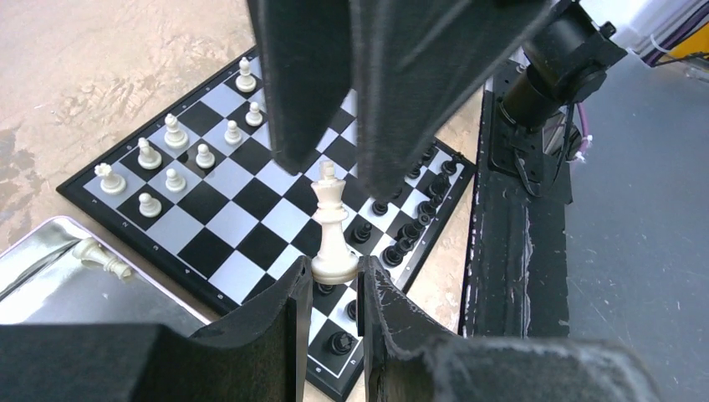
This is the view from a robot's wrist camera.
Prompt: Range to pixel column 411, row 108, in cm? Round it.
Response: approx. 10 cm

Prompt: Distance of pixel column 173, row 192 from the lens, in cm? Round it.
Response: approx. 31 cm

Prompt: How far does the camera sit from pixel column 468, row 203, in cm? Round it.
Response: approx. 40 cm

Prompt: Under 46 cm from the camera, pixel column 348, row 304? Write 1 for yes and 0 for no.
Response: 1

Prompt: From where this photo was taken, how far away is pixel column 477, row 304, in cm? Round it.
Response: approx. 35 cm

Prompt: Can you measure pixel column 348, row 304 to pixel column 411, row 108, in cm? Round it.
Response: approx. 23 cm

